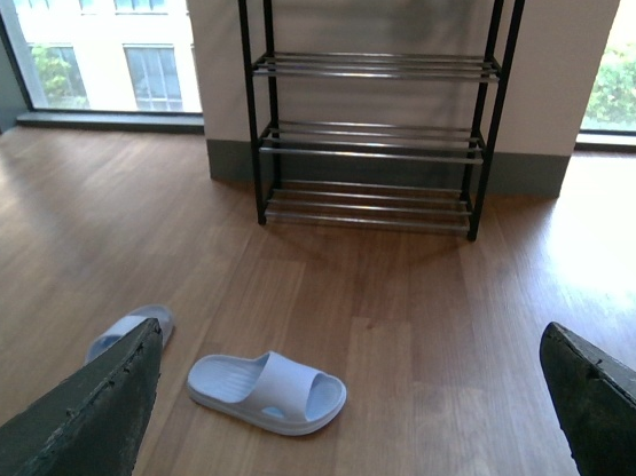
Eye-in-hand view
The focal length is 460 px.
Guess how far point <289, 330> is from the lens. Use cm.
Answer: The camera is 83.1 cm from point <289, 330>.
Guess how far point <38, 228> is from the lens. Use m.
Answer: 1.114 m.
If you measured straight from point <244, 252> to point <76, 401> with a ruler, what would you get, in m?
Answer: roughly 0.963 m
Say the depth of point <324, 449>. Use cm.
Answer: Somewhere near 64.9 cm.
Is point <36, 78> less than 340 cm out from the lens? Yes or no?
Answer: Yes
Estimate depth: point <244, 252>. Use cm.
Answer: About 102.6 cm.
